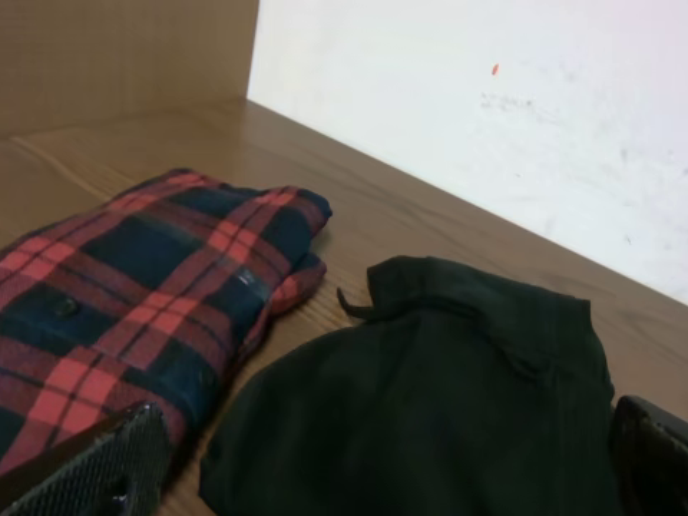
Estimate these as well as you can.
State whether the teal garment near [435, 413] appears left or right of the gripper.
right

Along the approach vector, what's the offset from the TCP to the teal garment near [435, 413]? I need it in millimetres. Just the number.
118

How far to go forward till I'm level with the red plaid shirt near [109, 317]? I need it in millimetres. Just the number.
129

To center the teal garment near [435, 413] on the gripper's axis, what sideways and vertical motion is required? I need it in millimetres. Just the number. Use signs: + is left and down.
-31, 113

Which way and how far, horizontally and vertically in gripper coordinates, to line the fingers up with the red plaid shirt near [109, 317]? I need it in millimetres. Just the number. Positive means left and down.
138, 59

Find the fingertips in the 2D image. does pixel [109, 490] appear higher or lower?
lower

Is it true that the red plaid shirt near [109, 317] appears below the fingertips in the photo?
no

